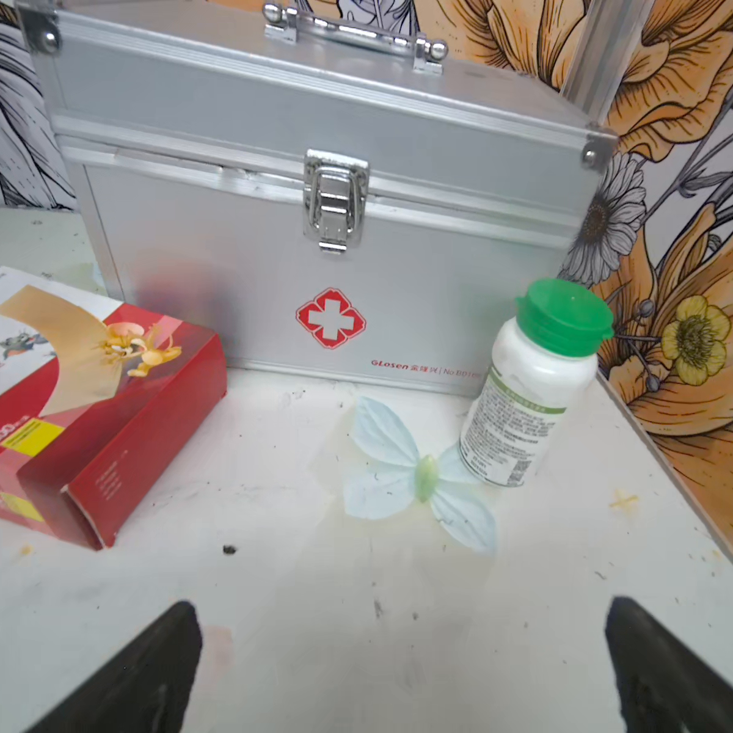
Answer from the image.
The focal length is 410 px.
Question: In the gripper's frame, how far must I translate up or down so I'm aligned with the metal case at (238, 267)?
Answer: Shift 4.1 cm up.

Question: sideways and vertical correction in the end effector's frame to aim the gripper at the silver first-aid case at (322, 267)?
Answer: You'd move 4.5 cm left and 4.1 cm up.

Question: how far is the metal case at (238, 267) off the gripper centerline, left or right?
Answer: Looks like 9.0 cm left.

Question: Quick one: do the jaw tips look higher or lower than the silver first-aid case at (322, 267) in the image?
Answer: In the image, the jaw tips appear lower than the silver first-aid case at (322, 267).

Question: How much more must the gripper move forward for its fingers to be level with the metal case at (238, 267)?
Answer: Roughly 16.0 cm.

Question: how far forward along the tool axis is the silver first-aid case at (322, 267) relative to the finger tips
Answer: Around 16.1 cm to go.

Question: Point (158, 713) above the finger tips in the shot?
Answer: No.

